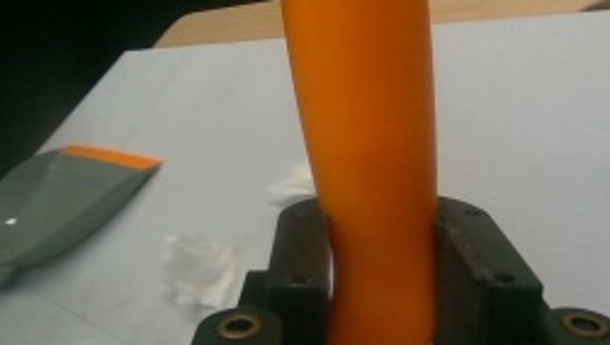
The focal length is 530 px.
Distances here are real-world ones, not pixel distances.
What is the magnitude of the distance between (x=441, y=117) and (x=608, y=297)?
153 millimetres

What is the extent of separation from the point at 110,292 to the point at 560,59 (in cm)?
33.6

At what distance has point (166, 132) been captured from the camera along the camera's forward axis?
1.623 feet

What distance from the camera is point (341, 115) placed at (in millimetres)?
88

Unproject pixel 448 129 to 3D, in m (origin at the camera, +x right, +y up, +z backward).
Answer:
(0.087, 0.025, -0.317)

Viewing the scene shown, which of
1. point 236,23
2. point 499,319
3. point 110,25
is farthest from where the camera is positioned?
point 110,25

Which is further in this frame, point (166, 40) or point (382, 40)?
point (166, 40)

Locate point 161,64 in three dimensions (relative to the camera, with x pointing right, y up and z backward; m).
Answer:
(-0.157, 0.118, -0.601)

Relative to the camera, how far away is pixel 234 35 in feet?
2.048

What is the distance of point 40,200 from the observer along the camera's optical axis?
0.523 m

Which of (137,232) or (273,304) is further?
(137,232)

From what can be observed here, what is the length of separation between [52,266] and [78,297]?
0.062 m

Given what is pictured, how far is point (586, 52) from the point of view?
30.4cm

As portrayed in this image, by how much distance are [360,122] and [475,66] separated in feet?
0.924

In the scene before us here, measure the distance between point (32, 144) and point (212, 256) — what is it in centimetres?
50.2

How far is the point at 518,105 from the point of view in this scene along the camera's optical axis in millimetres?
303

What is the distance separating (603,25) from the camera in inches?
12.28

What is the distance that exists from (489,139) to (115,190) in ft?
0.985

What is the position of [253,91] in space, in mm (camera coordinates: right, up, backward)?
(-43, 70, -467)

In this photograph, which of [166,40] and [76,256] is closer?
[76,256]

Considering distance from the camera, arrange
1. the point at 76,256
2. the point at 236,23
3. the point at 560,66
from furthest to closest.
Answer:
1. the point at 236,23
2. the point at 76,256
3. the point at 560,66

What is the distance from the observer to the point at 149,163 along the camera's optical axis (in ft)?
1.530

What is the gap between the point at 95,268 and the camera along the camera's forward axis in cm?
40.9
